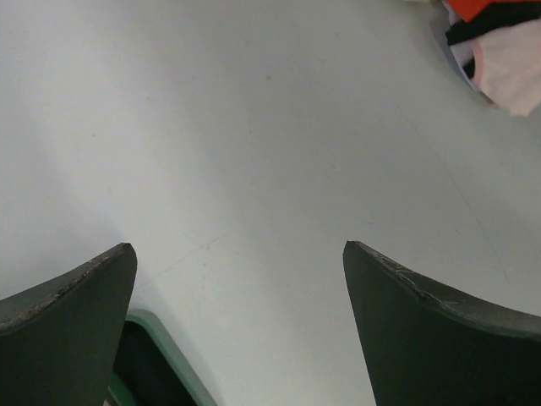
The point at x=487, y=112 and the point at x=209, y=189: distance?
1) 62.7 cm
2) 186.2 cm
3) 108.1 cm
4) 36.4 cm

4

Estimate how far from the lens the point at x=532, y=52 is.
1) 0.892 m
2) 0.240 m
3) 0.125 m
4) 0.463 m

4

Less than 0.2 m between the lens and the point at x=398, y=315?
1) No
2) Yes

2

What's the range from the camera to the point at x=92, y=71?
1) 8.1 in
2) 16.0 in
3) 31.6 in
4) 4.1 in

2

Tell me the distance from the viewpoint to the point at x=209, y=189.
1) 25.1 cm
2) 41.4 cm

2

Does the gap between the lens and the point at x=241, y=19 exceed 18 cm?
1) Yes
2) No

1

